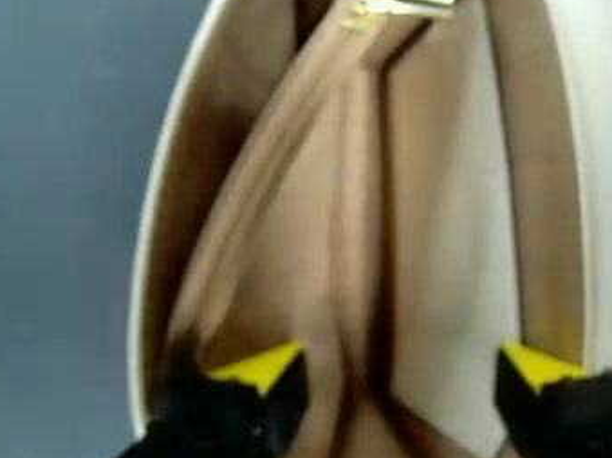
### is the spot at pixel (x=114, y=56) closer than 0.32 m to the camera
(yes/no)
yes

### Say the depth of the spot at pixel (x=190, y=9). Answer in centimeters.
approx. 16.8 cm

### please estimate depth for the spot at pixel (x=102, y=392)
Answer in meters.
approx. 0.164 m

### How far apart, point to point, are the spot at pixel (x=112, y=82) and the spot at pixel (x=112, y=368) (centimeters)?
approx. 13.6 cm

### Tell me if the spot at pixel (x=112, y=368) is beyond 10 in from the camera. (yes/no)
no

